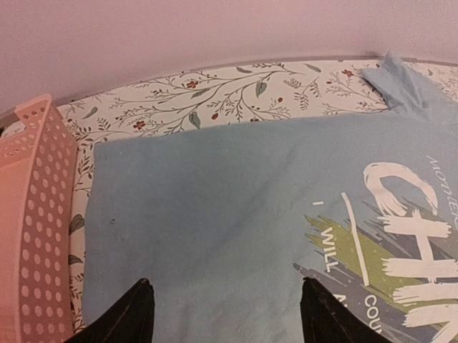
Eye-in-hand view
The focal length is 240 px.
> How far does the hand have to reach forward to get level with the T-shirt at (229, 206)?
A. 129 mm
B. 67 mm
A
